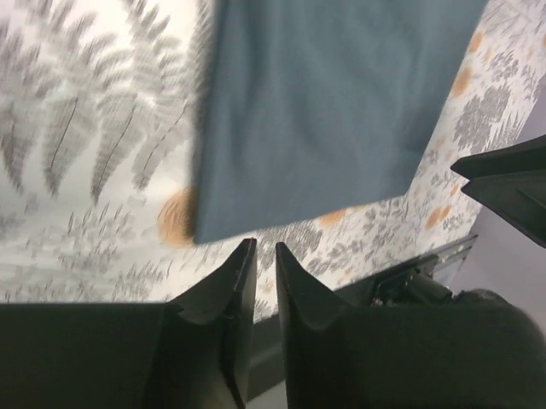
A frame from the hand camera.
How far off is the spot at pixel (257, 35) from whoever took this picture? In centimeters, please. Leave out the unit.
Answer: 17.1
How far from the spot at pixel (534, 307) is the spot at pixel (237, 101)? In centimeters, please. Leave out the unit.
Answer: 74.2
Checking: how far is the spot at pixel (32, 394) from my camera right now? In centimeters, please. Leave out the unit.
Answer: 2.9
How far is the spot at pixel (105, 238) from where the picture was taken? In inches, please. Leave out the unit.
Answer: 6.7
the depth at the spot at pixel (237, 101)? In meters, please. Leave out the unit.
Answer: 0.185
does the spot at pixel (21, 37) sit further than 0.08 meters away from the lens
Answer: yes
